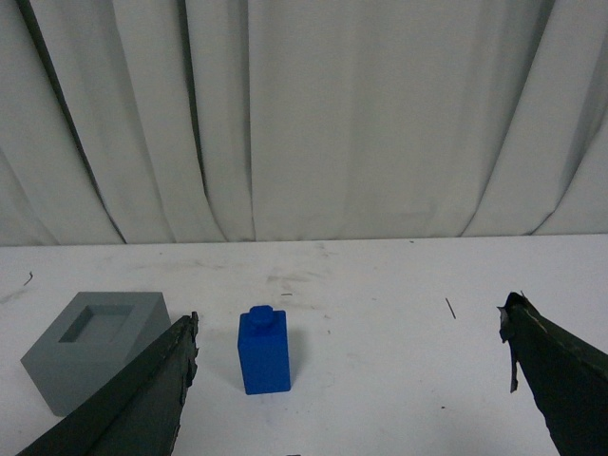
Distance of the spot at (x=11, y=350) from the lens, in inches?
Somewhere near 16.8 in.

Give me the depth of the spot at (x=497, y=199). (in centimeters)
58.0 cm, roughly.

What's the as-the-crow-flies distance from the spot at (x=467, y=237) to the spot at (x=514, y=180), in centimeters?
11.9 cm

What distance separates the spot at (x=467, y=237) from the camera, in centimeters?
Somewhere near 62.8 cm.

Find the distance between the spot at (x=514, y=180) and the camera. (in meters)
Close to 0.556 m.

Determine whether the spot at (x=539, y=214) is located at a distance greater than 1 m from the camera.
No.

